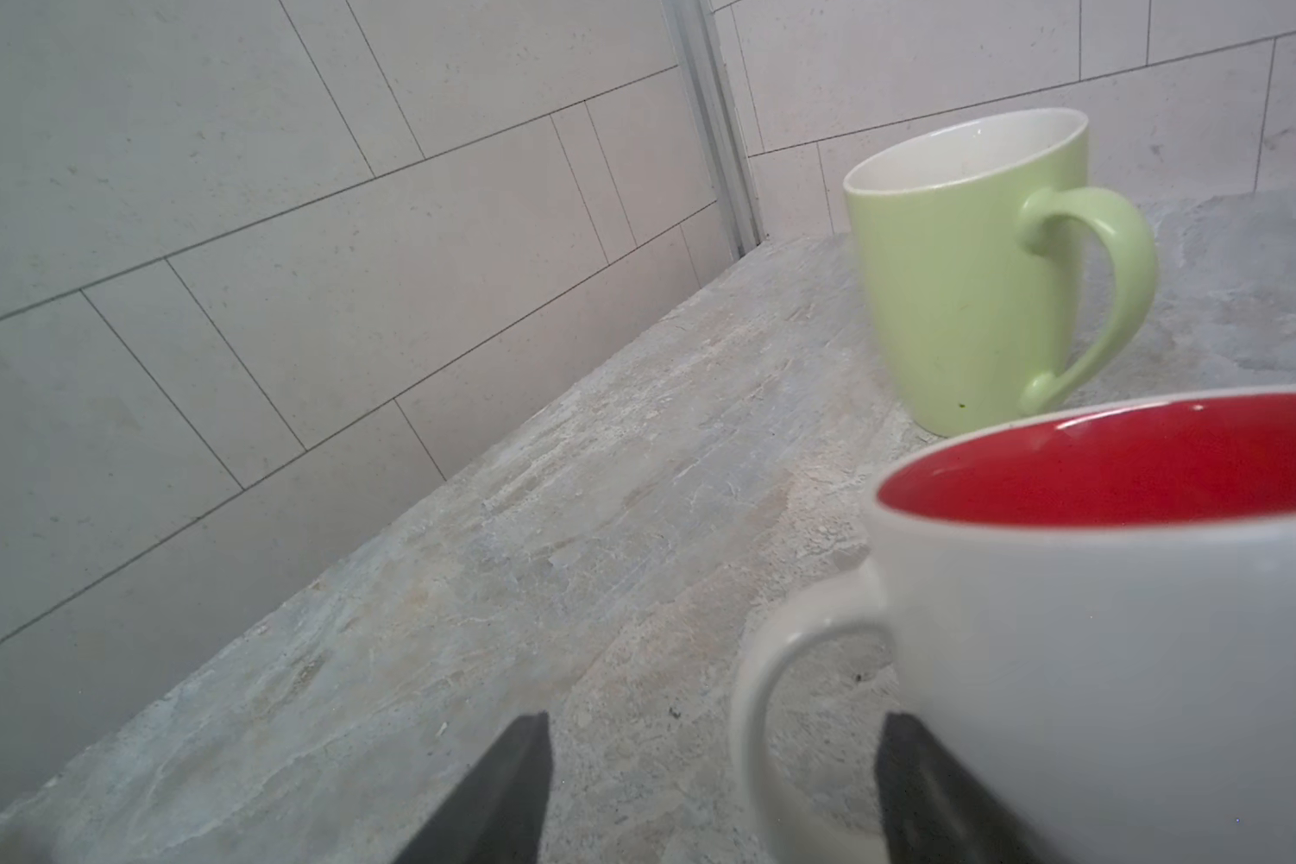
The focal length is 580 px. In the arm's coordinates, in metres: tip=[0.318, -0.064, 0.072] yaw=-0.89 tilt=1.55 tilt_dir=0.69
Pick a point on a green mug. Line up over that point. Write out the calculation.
Green mug: pixel (973, 206)
Spot straight below the gripper: below the image
Error right in the image ≈ 0.094 m
Error up in the image ≈ 0.131 m
Image right, in the arm's axes = (cos(yaw), sin(yaw)) = (cos(-0.89), sin(-0.89)) = (0.629, -0.777)
Image up, in the arm's axes = (-sin(yaw), cos(yaw)) = (0.777, 0.629)
Move = error right * image right + error up * image up = 0.094 * (0.629, -0.777) + 0.131 * (0.777, 0.629) = (0.161, 0.009) m
New position = tip + move = (0.318, -0.064) + (0.161, 0.009) = (0.479, -0.055) m
Distance to move = sqrt(0.161^2 + 0.009^2) = 0.161 m
Lined up to begin with (within 0.02 m)? 0.161 >= 0.02, so no
